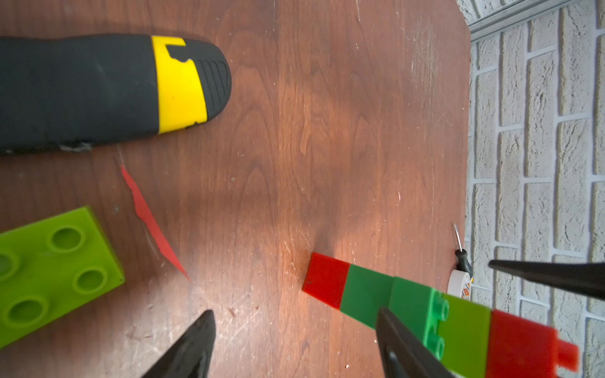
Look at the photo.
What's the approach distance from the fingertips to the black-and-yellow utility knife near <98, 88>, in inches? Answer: About 1.1 inches.
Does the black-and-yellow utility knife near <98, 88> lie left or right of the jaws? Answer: Left.
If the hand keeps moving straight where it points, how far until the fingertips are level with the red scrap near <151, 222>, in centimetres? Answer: About 2.7 centimetres.
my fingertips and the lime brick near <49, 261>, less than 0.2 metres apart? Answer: Yes.
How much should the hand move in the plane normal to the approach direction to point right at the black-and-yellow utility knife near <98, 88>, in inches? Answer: Left 3.0 inches; up 3.4 inches.
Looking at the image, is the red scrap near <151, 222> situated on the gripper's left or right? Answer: Left.
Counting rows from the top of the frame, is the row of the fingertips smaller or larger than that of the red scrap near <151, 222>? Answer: Larger.
